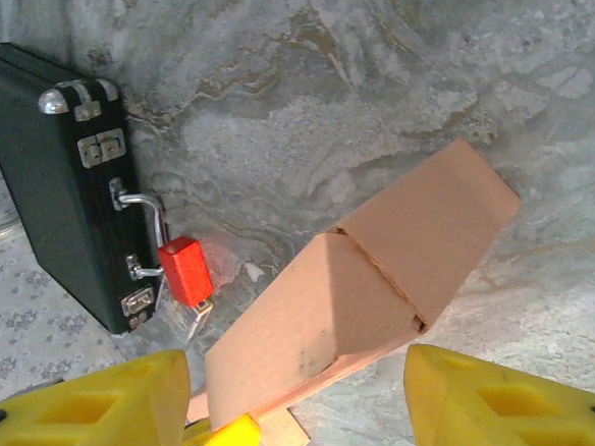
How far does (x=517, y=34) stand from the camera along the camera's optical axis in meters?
0.15

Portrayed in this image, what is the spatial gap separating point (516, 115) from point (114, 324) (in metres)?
0.45

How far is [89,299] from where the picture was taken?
1.525 ft

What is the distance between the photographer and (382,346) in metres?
0.11

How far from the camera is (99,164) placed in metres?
0.35

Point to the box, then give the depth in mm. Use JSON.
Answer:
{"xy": [393, 267], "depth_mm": 121}

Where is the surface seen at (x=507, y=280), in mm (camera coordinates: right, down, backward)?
(106, 29, -202)

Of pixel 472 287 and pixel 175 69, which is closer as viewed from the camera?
pixel 472 287

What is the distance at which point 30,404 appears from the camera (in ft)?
0.22

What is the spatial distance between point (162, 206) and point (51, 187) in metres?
0.11

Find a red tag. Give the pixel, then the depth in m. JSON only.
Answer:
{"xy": [184, 269], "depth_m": 0.371}

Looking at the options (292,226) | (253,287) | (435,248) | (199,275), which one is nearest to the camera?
(435,248)

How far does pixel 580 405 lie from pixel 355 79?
0.578 ft

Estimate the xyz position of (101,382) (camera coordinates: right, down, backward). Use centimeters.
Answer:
(-3.7, 3.0, -7.4)

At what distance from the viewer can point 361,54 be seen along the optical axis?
7.76 inches

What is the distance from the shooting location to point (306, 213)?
0.27 m

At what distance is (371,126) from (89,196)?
0.896 ft

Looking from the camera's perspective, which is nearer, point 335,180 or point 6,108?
point 335,180

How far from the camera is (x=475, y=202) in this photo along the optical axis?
163 millimetres
